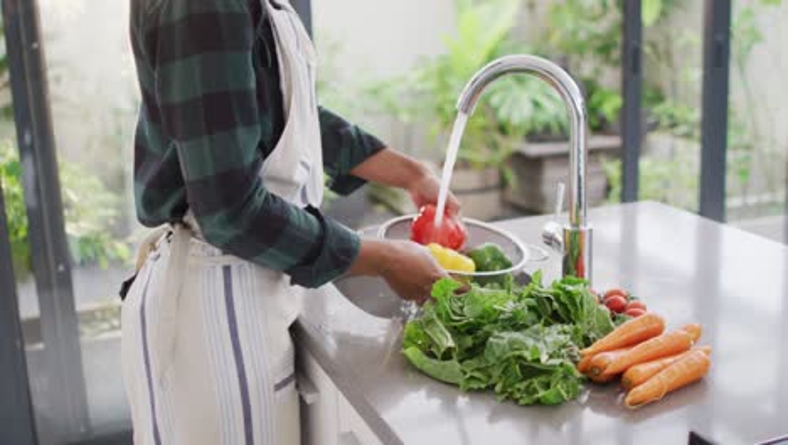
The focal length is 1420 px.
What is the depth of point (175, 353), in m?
2.276
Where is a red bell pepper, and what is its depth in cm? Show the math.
Location: (441, 233)
Edges: (413, 221), (467, 238)
Span in the image = sqrt((467 - 413)**2 + (238 - 221)**2) = 57 px
True span ~ 10.0 cm
Depth = focal length * true span / span in the image = 1420 * 10.0 / 57 = 249.1 cm
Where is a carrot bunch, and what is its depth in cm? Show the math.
Location: (647, 359)
Edges: (578, 363), (709, 354)
Span in the image = sqrt((709 - 578)**2 + (363 - 354)**2) = 131 px
True span ~ 19.2 cm
Depth = focal length * true span / span in the image = 1420 * 19.2 / 131 = 208.1 cm
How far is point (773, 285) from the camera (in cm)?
246.9
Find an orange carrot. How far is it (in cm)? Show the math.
Location: (652, 351)
Edges: (605, 369), (691, 336)
Span in the image = sqrt((691 - 605)**2 + (369 - 336)**2) = 92 px
True span ~ 13.6 cm
Depth = focal length * true span / span in the image = 1420 * 13.6 / 92 = 209.9 cm
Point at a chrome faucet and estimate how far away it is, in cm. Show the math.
Location: (578, 154)
Edges: (517, 56), (590, 280)
Span in the image = sqrt((590 - 517)**2 + (280 - 56)**2) = 236 px
True span ~ 38.0 cm
Depth = focal length * true span / span in the image = 1420 * 38.0 / 236 = 228.6 cm
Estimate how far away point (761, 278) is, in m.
2.504
